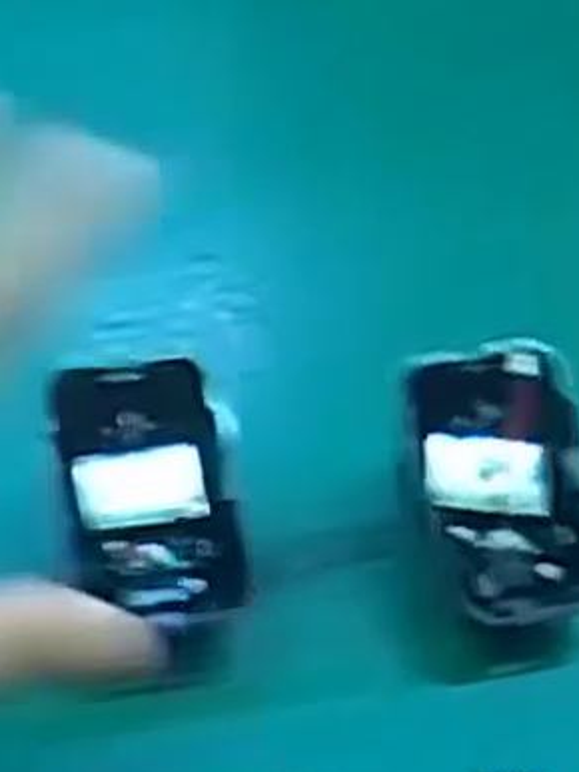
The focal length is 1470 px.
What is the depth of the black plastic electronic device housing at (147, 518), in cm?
35.8
